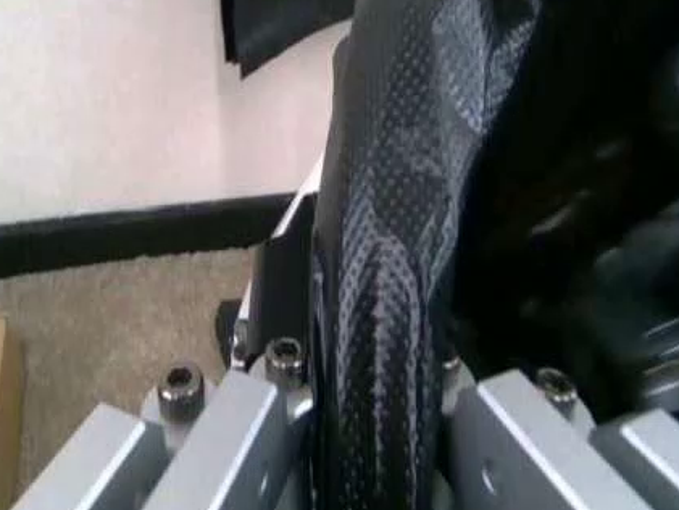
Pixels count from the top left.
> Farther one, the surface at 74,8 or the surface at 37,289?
The surface at 37,289
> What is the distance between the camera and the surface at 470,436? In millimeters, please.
88mm
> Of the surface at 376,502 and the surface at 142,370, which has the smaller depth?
The surface at 376,502
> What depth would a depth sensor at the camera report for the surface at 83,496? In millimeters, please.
66mm
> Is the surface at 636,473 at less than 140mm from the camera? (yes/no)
Yes
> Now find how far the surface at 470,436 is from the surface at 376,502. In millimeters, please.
17mm
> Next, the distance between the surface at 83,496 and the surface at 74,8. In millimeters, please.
370mm
